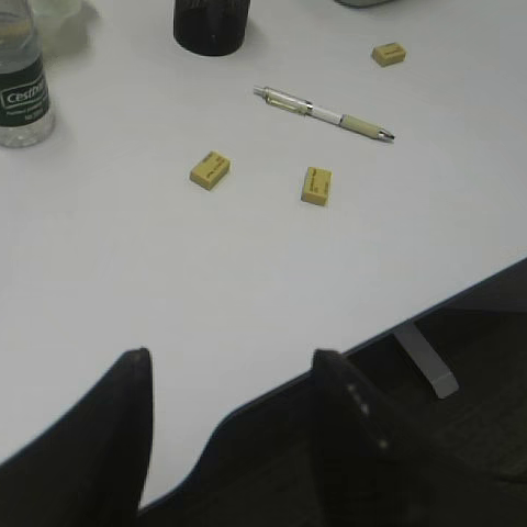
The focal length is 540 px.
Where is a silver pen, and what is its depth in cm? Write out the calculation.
Position in the image: (276, 98)
Edges: (254, 90), (393, 139)
Apparent span = √((393 - 254)² + (139 - 90)²) = 147 px
True span ≈ 14.1 cm
Distance from the camera = focal length × true span / apparent span = 540 × 14.1 / 147 = 51.8 cm
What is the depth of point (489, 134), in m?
0.541
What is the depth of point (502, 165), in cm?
51.5
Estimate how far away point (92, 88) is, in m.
0.513
